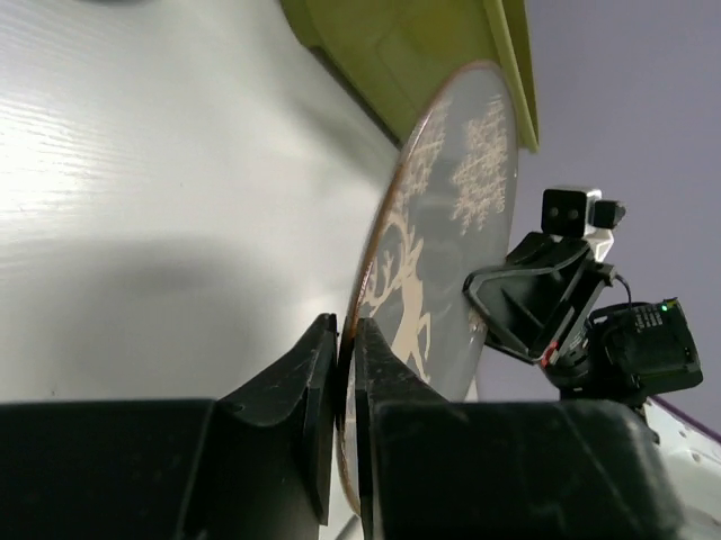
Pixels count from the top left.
The image puts the surface at (408, 113) at a depth of 47.3 cm.
Straight-line distance, the surface at (522, 176) to the surface at (309, 115): 46.4 cm.
Looking through the camera, the surface at (510, 80) is about 39.3 cm away.
Comparing how far the surface at (309, 115) and the surface at (678, 134) are from the camera, the farther is the surface at (678, 134).
Of the two, the surface at (522, 176) and the surface at (437, 60), the farther is the surface at (522, 176).
